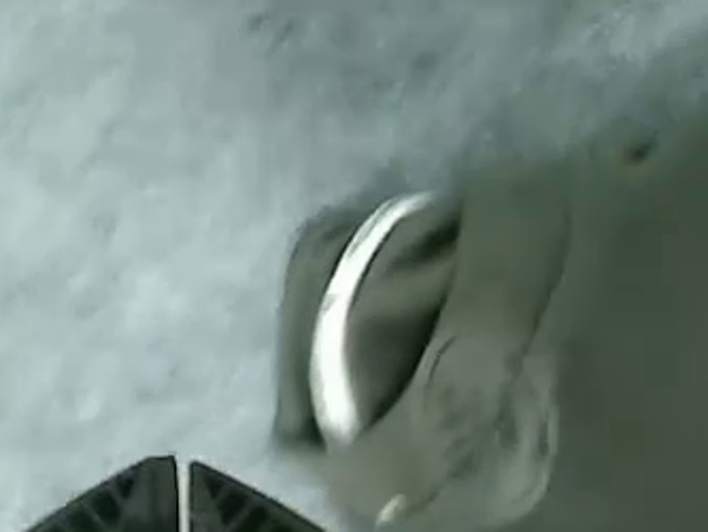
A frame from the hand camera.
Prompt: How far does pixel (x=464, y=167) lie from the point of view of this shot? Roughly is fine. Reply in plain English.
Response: Its depth is about 8 inches.

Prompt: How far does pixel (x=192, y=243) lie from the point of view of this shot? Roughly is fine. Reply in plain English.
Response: Its depth is about 8 inches.

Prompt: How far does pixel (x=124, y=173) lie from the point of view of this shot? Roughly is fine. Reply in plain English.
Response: Its depth is about 8 inches.

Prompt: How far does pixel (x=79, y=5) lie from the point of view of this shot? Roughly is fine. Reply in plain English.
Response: Its depth is about 7 inches.

